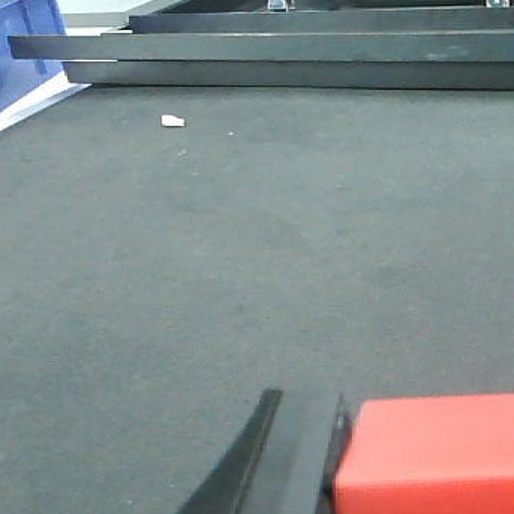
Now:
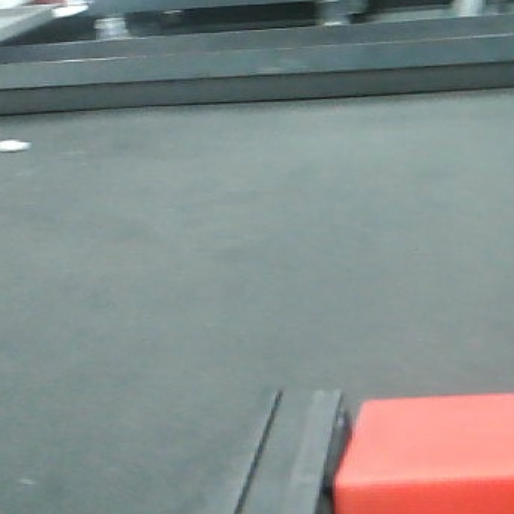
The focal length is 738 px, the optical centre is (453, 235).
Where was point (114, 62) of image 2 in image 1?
[276, 38]
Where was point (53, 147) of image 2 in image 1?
[210, 127]
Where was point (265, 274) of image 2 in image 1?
[425, 305]
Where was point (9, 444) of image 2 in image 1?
[139, 490]
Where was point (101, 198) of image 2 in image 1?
[254, 189]
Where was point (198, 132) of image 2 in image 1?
[356, 121]
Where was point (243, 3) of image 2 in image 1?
out of view
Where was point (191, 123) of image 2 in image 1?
[349, 110]
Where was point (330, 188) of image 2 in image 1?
[498, 200]
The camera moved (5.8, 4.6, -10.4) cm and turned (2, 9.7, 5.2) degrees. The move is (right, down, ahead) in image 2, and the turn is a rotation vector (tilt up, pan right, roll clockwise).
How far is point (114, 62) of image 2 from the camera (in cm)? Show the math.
Match in image 1: (276, 38)
Lens distortion: small
Corrected for the turn = (276, 38) rotated by (-2, -9.7, -5.2) degrees = (122, 78)
Disparity in y = 78 − 62 = 16 px
Pixels from centre = 78 − 235 = -157 px
Depth = (focal length × move down − pixels from centre × move ahead) ÷ disparity = (738 × 4.6 − (-157) × (-10.4)) ÷ 16 = (3394.8 − 1632.8) ÷ 16 = 1762 ÷ 16 = 110.1 cm
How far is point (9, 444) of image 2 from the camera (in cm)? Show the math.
Match in image 1: (139, 490)
Lens distortion: small
Corrected for the turn = (139, 490) rotated by (-2, -9.7, -5.2) degrees = (2, 581)
Disparity in y = 581 − 444 = 137 px
Pixels from centre = 581 − 235 = 346 px
Depth = (focal length × move down − pixels from centre × move ahead) ÷ disparity = (738 × 4.6 − 346 × (-10.4)) ÷ 137 = (3394.8 − (-3598.4)) ÷ 137 = 6993.2 ÷ 137 = 51.0 cm
